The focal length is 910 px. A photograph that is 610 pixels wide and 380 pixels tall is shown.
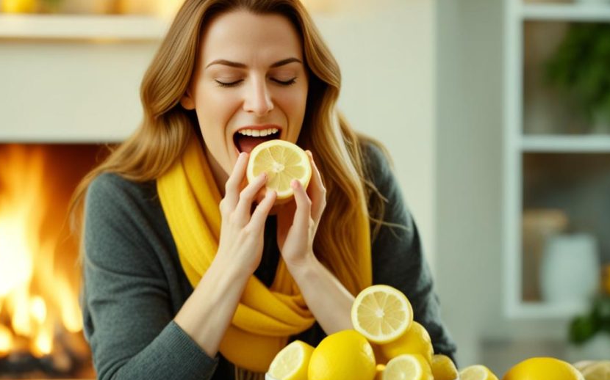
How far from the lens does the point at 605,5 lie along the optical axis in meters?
3.05

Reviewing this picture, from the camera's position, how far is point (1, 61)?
9.33 feet

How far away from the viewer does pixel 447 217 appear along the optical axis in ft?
9.87

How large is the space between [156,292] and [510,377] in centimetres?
70

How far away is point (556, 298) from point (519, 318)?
0.54 feet

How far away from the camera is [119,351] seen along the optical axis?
144 cm

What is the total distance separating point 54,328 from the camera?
3.12 m

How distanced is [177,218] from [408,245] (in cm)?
47

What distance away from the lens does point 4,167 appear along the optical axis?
324cm

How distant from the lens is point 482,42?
2986 mm

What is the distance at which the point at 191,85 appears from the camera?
165 centimetres

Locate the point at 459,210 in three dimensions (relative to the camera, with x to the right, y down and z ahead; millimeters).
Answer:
(506, 69, 3013)

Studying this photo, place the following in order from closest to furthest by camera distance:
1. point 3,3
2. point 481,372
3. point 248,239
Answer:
point 481,372, point 248,239, point 3,3

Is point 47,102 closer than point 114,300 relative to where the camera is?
No

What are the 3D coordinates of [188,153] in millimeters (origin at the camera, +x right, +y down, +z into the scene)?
(-221, -69, 1733)

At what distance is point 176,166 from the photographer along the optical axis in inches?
67.5

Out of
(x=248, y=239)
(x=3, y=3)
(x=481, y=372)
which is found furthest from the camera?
(x=3, y=3)

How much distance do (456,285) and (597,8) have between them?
100 centimetres

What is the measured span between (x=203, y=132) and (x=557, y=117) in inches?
70.4

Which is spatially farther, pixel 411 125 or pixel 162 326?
pixel 411 125

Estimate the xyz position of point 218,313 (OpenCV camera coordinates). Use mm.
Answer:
(-133, 190, 1398)

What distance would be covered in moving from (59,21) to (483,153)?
142 cm

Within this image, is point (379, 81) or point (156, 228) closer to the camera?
point (156, 228)
